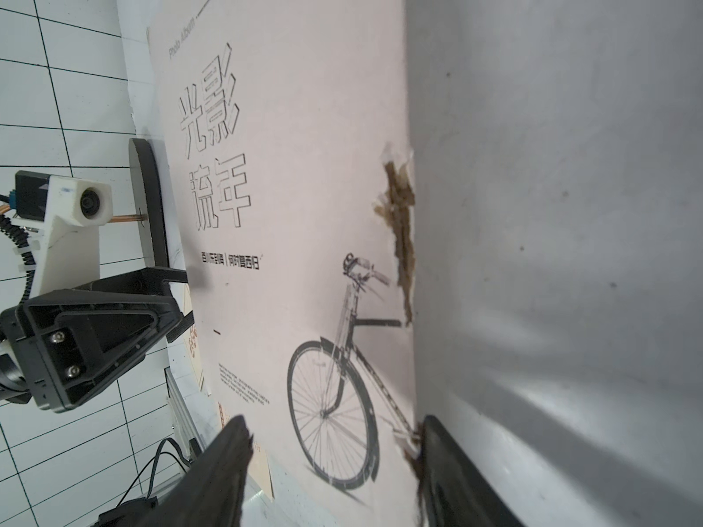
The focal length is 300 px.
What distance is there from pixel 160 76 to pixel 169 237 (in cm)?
28.0

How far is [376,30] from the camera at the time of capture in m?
0.074

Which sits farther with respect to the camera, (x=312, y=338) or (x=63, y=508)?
(x=63, y=508)

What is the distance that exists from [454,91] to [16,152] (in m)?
0.648

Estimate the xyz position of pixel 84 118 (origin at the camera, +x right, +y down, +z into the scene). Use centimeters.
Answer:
(-44.4, -22.4, 46.1)

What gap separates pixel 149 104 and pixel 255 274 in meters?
0.382

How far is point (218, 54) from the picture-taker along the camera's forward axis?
0.131 m

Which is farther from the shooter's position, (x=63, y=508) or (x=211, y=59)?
(x=63, y=508)

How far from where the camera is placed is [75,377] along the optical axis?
0.559ft

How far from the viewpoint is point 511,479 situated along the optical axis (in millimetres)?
96

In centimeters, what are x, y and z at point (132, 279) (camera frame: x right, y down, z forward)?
(-18.7, 1.3, 23.9)

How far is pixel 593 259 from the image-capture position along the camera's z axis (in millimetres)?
71

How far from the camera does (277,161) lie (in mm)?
114

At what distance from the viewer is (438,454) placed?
79 millimetres

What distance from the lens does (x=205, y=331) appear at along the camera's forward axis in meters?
0.200

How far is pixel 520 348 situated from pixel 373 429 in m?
0.052

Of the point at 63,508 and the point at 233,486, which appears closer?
the point at 233,486

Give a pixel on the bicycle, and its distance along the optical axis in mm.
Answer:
[335, 387], 111 mm
